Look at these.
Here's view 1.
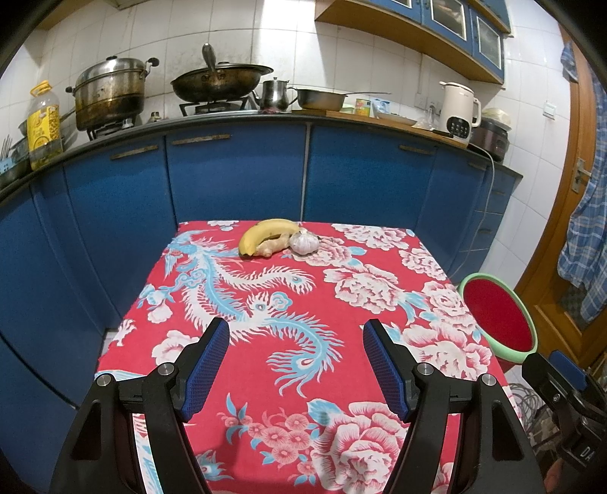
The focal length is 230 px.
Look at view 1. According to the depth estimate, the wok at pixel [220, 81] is 52.2 centimeters from the camera.
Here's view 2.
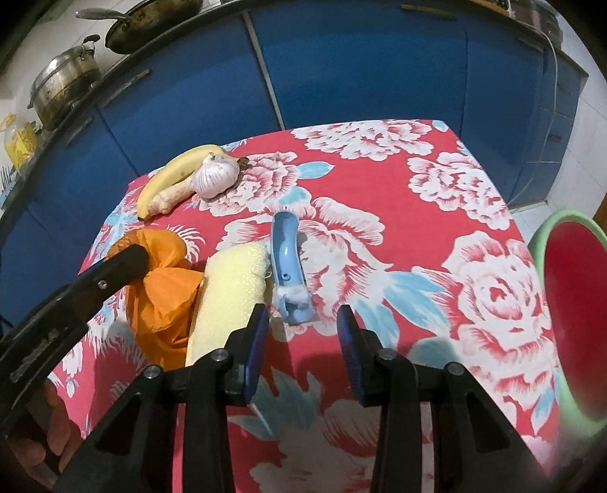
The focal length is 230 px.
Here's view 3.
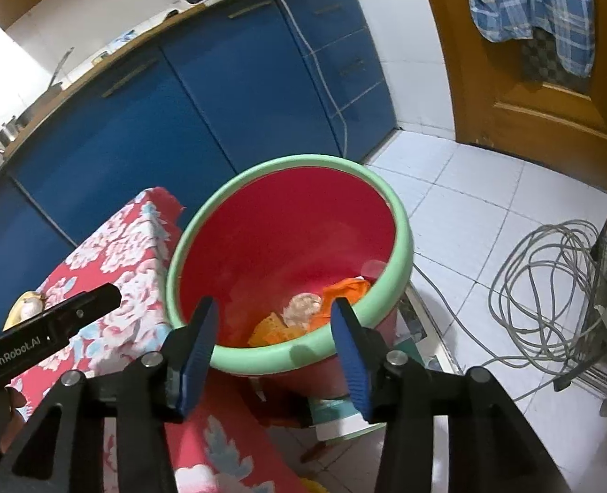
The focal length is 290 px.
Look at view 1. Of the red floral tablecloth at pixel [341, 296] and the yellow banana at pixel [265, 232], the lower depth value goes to the red floral tablecloth.
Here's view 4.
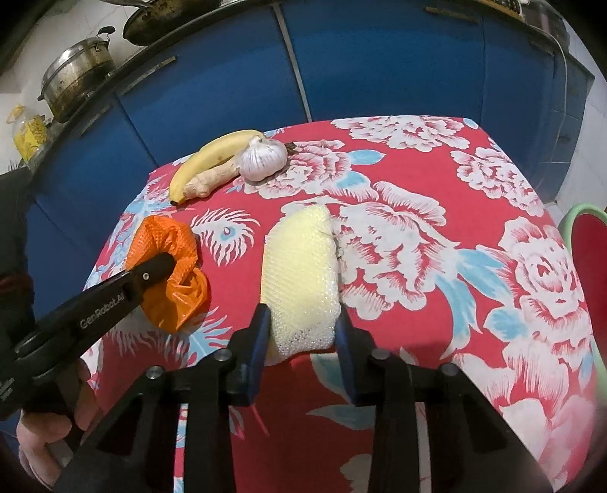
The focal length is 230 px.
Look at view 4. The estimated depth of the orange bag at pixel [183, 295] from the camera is 15.2 centimeters.
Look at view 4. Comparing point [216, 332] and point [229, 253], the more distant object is point [229, 253].
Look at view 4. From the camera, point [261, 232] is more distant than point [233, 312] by 4.0 centimeters.
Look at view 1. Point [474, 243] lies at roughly 101.6 centimeters from the camera.
